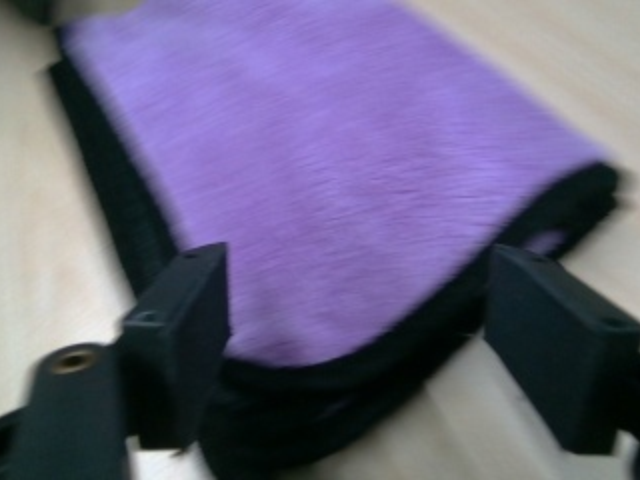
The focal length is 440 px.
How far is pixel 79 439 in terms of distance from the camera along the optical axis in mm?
49

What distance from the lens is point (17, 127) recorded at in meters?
0.190

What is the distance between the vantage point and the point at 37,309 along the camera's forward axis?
0.466ft

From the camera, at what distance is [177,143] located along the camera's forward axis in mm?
172

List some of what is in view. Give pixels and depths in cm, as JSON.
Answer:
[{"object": "purple cloth", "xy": [343, 169], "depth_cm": 15.9}]

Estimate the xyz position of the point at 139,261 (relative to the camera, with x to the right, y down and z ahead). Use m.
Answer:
(-0.060, 0.007, 0.144)

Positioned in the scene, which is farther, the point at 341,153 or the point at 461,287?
the point at 341,153

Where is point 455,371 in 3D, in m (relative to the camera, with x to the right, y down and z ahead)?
(0.039, 0.038, 0.127)

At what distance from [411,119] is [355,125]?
0.071ft

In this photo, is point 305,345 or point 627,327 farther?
point 305,345

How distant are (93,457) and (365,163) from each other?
13.2 centimetres

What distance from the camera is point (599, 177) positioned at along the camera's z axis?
14.2 centimetres

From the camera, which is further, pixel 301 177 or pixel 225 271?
pixel 301 177

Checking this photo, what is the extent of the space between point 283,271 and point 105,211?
7.4 cm

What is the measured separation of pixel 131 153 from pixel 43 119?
0.188ft

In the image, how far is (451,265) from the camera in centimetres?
13.3

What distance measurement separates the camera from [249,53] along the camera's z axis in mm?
197

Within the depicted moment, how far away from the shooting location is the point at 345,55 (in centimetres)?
19.0
